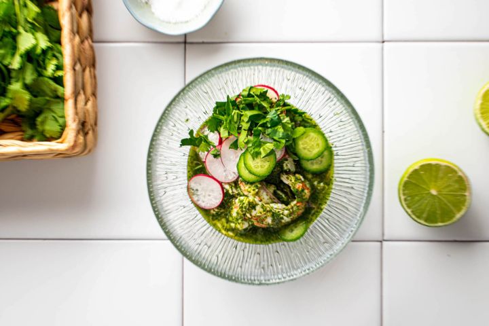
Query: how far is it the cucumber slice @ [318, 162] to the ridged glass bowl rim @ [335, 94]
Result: 59mm
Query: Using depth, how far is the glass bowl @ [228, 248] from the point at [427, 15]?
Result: 259mm
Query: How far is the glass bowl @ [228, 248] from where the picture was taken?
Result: 524mm
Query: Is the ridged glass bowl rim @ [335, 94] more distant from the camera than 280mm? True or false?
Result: True
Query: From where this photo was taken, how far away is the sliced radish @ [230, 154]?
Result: 499mm
